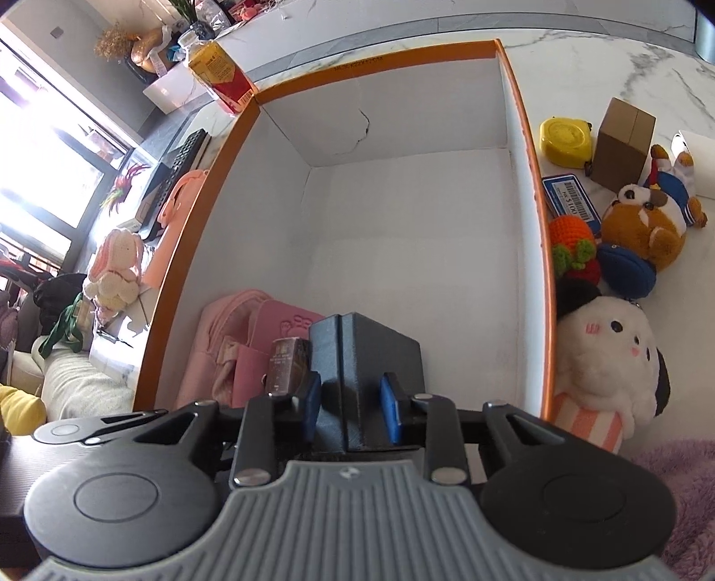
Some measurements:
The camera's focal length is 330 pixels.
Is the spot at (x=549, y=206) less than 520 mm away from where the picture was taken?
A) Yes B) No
A) Yes

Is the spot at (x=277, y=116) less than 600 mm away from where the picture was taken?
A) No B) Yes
B) Yes

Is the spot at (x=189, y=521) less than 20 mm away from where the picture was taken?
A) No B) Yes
A) No

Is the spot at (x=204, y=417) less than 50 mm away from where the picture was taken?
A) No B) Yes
A) No

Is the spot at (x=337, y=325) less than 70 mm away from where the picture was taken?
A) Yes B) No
B) No

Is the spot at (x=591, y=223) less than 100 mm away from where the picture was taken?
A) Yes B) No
B) No

